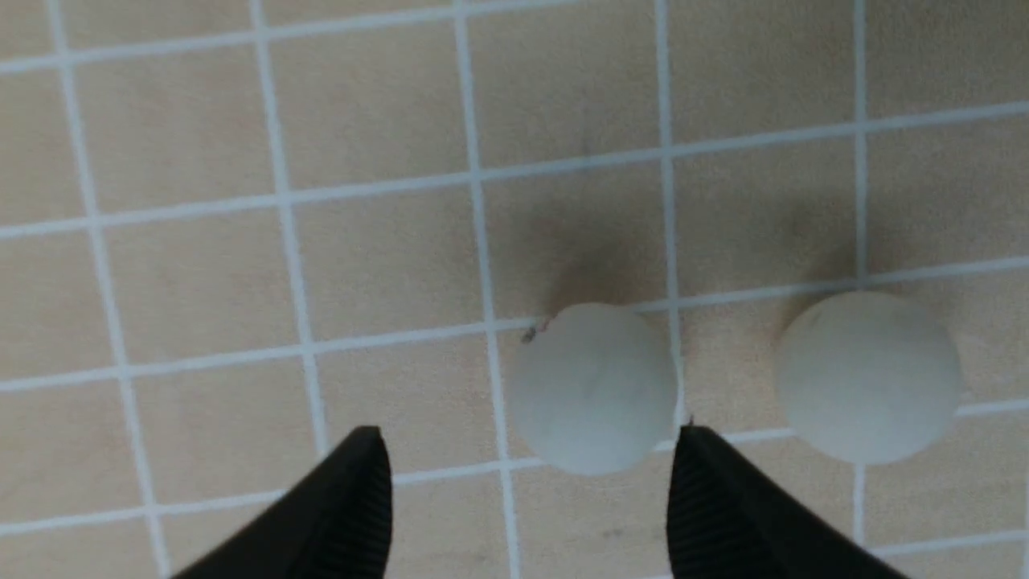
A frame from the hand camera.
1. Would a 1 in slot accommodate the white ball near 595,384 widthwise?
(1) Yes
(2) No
(2)
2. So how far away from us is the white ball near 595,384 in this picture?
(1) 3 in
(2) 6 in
(2)
